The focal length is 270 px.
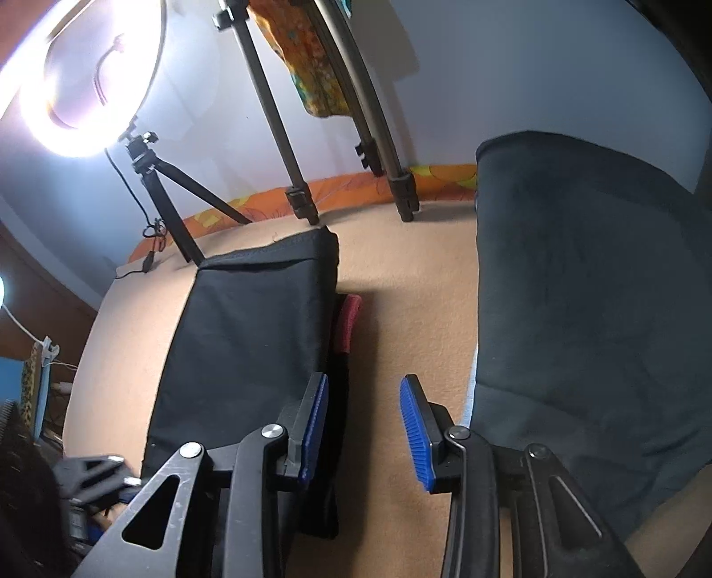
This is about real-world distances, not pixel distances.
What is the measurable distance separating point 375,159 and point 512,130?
171 mm

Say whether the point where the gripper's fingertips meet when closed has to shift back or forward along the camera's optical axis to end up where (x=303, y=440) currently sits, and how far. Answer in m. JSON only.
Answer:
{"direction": "back", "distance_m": 0.056}

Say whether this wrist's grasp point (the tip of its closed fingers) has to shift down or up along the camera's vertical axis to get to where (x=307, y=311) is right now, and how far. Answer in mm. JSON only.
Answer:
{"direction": "up", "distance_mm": 33}

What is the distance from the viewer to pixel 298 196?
10.60 inches

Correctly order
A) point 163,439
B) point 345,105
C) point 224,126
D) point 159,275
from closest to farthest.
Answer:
1. point 163,439
2. point 345,105
3. point 224,126
4. point 159,275

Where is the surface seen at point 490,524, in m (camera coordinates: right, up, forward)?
(0.027, -0.046, 0.040)

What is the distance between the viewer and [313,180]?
369 mm

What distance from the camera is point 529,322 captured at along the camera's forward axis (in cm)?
11.4

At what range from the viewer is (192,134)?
302 millimetres

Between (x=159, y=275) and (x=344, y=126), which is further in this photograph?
(x=159, y=275)

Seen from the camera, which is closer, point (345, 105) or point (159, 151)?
point (345, 105)

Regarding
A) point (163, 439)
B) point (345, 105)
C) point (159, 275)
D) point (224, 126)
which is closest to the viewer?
point (163, 439)

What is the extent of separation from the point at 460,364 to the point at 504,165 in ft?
0.481

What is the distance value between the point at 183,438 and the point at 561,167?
0.343 metres

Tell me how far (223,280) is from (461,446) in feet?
0.771

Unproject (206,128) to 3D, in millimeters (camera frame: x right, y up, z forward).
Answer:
(-226, 259, 295)

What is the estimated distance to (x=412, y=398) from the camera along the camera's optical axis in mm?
96

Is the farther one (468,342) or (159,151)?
(159,151)

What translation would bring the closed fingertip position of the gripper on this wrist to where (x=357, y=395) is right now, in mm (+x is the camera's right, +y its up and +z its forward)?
(-4, -27, 61)

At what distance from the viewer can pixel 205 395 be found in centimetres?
18.9

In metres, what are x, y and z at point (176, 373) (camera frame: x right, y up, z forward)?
(-0.166, -0.061, 0.204)

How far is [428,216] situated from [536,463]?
0.807 feet

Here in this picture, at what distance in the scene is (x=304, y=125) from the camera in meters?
0.292

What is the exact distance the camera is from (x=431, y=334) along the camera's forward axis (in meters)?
0.197

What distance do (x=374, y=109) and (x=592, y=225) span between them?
0.623 ft

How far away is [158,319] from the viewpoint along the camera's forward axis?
31.7 centimetres

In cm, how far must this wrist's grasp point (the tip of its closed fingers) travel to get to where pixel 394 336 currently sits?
8.1
